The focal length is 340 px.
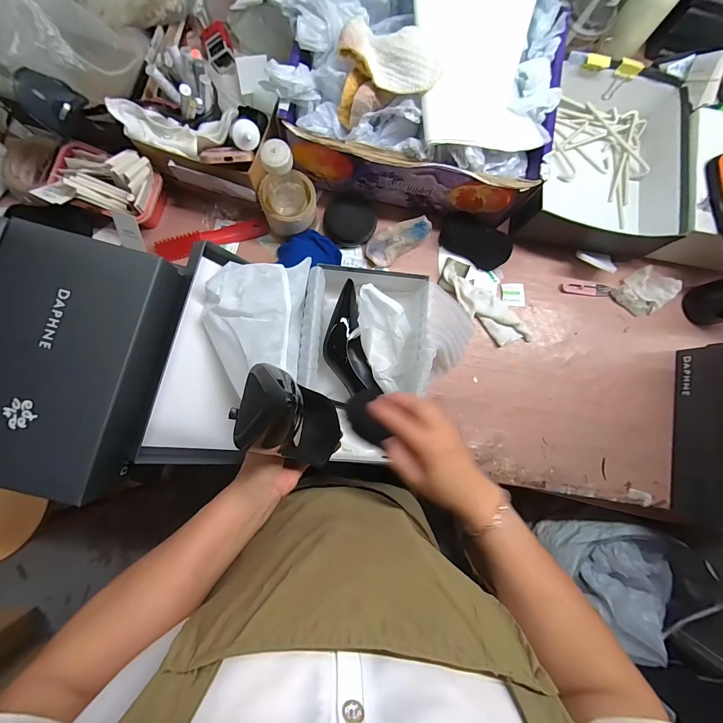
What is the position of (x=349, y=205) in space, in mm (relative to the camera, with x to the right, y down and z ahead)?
(-22, -277, 606)

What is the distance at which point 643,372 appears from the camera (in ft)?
2.10

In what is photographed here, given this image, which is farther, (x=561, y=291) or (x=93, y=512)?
(x=93, y=512)

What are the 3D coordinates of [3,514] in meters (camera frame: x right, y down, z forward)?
(-0.645, 0.276, 0.613)

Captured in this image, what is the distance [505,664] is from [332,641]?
11.1 cm

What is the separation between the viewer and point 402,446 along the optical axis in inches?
14.00

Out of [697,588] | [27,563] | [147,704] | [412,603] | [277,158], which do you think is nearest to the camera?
[147,704]

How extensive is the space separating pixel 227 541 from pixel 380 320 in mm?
377

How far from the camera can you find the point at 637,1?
21.40 inches

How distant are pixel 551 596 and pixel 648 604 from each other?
0.55 meters

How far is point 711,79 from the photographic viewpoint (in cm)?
63.6

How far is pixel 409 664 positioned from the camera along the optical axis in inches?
8.24

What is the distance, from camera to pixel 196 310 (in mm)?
486

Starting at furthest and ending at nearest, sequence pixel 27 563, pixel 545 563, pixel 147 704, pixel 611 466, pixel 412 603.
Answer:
pixel 27 563 → pixel 611 466 → pixel 545 563 → pixel 412 603 → pixel 147 704

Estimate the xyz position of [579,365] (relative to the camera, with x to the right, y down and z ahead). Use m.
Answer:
(0.406, 0.007, 0.634)

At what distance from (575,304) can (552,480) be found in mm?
327

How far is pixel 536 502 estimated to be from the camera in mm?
823

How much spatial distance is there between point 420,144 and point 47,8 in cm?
47.9

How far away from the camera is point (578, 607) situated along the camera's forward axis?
0.32 metres

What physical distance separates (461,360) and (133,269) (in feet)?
1.69

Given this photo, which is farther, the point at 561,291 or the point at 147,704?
the point at 561,291

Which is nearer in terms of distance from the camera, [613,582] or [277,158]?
[277,158]

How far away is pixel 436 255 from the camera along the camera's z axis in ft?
2.08
